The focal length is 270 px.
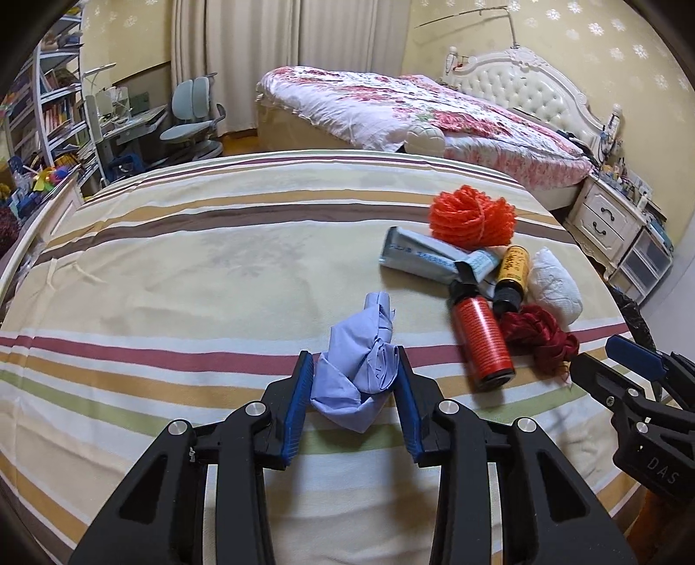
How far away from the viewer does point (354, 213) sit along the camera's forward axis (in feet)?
0.748

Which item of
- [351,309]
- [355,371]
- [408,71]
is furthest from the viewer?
[408,71]

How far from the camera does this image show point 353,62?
6.711 ft

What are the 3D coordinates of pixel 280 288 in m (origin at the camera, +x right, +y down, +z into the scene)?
(-0.045, -0.002, 0.166)

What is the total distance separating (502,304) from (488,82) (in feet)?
9.063

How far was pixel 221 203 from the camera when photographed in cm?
23.3

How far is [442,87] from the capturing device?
1.716 m

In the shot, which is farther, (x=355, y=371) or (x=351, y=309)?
(x=351, y=309)

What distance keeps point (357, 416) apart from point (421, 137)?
0.546m

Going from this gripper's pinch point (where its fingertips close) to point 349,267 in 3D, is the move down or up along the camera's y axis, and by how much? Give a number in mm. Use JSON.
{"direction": "up", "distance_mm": 52}

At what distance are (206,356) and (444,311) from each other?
0.146m

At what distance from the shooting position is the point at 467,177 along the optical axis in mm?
320

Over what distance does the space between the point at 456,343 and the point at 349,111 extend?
707 mm

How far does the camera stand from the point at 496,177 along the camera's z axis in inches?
13.70

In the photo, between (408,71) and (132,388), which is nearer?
(132,388)

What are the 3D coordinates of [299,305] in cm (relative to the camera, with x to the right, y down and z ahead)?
(-3.1, 0.8, 15.8)

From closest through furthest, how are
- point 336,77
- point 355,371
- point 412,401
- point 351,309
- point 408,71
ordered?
point 412,401 → point 355,371 → point 351,309 → point 336,77 → point 408,71

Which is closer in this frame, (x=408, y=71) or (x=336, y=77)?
(x=336, y=77)

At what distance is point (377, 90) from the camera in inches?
36.22

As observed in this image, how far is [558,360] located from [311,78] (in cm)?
184.1

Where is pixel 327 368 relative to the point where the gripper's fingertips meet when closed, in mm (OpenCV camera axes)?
(-10, -3, -22)

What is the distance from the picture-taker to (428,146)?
48.2 centimetres

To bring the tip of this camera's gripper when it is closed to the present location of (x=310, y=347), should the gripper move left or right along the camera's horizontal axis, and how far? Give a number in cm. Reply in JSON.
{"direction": "left", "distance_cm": 2.2}

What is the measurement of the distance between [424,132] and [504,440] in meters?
0.561

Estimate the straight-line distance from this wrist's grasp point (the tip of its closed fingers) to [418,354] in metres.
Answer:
0.039

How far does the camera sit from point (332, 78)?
1.380 meters

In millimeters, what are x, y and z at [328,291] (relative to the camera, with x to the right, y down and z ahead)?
(-14, -1, 167)
